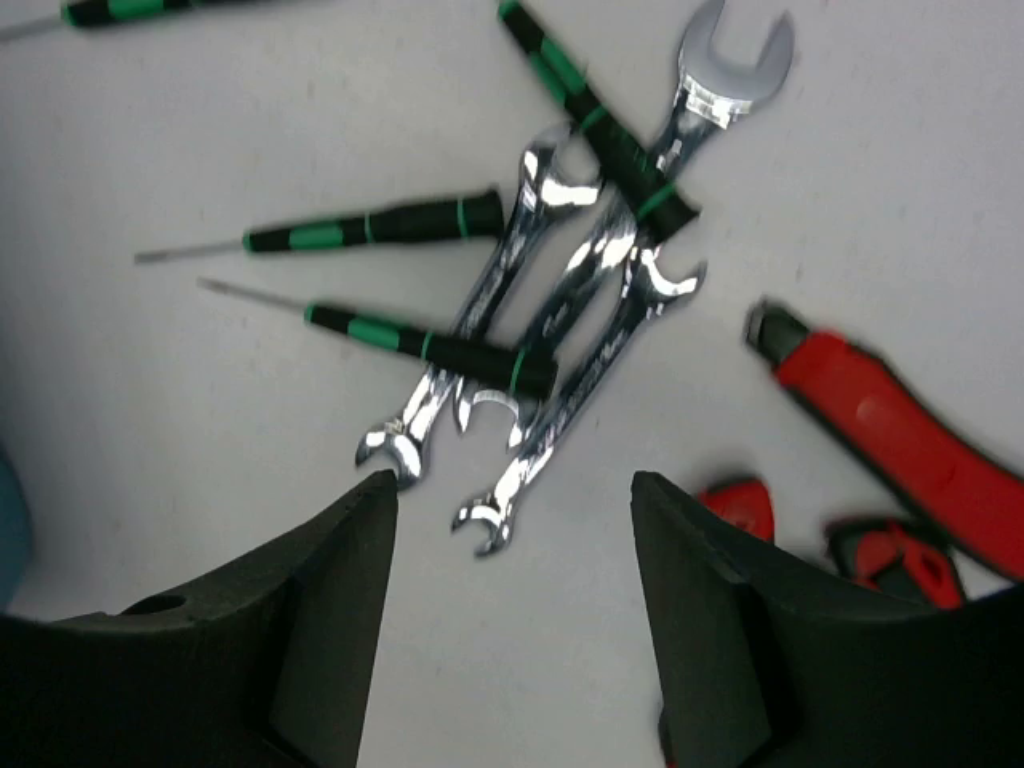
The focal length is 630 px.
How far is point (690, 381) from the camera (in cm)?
24.2
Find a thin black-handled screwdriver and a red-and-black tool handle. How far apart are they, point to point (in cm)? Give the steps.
Thin black-handled screwdriver: pixel (520, 372), depth ≈ 22.5 cm
Red-and-black tool handle: pixel (840, 383), depth ≈ 22.3 cm
Gap in the image plane ≈ 11.4 cm
Depth gap = 22.5 - 22.3 = 0.2 cm
Straight-line distance = sqrt(gap in the image plane^2 + depth gap^2) = sqrt(11.4^2 + 0.2^2) = 11.4 cm
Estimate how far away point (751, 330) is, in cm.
23.6
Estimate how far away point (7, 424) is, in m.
0.27
